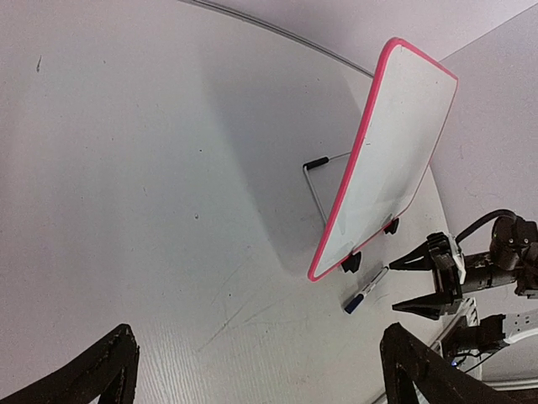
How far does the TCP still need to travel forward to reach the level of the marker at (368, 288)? 25.2 cm.
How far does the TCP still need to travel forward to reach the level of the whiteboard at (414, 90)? 22.4 cm.
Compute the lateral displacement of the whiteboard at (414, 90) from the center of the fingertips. 16.1 cm right.
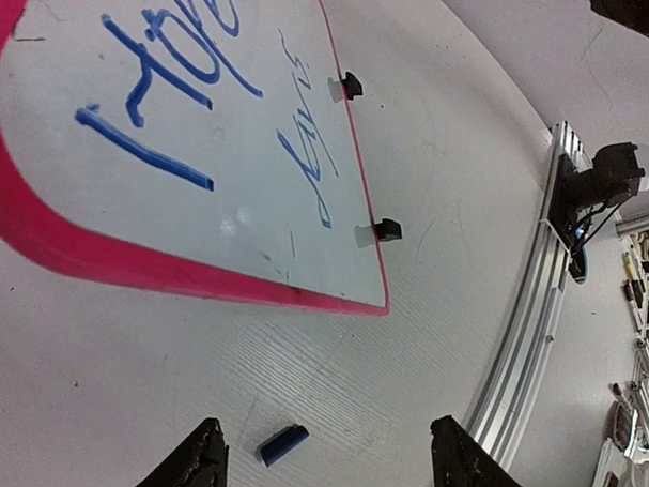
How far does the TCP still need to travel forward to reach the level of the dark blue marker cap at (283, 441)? 10.4 cm.
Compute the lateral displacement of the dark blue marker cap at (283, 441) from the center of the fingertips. 3.9 cm left.
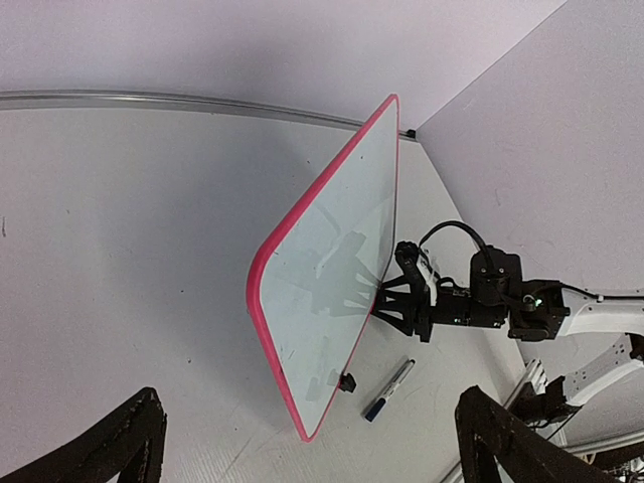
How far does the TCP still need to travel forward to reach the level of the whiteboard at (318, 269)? 16.3 cm.
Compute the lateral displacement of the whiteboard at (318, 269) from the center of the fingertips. 0.3 cm right.
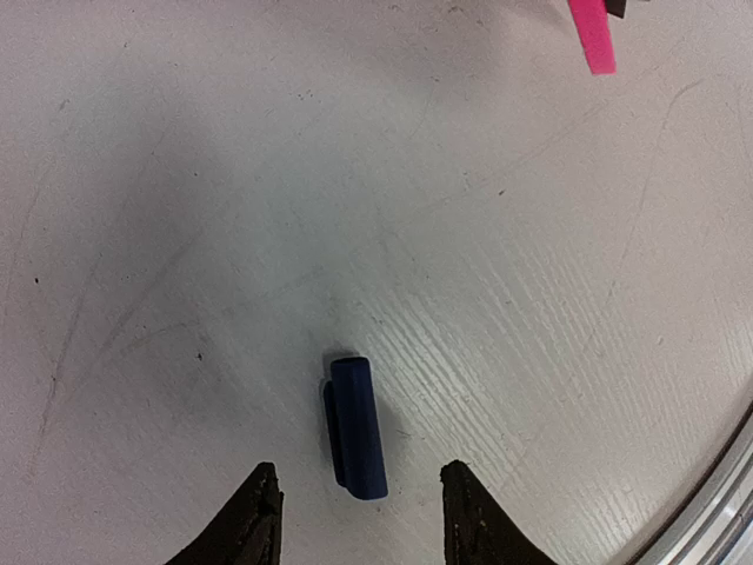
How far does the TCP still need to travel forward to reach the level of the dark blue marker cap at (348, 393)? 2.1 cm.
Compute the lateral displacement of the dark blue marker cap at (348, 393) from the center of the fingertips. 0.5 cm left.
